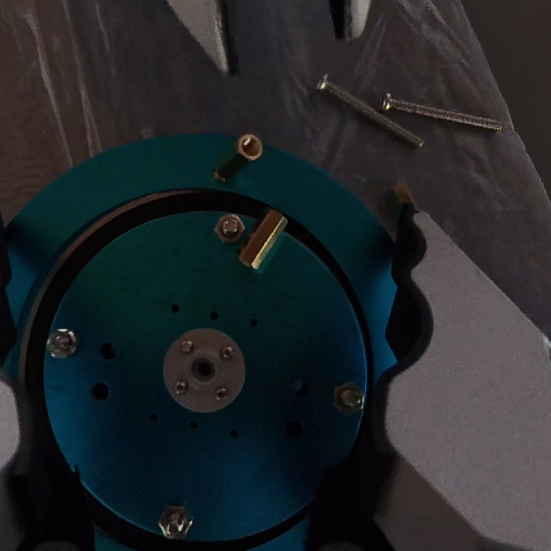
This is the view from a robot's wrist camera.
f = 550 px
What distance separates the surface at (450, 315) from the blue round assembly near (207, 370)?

2.4 inches

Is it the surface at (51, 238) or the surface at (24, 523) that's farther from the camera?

the surface at (51, 238)

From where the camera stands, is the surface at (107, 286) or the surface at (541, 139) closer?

the surface at (107, 286)

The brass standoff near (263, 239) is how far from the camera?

5.4 inches

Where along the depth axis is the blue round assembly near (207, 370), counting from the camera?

5.4 inches

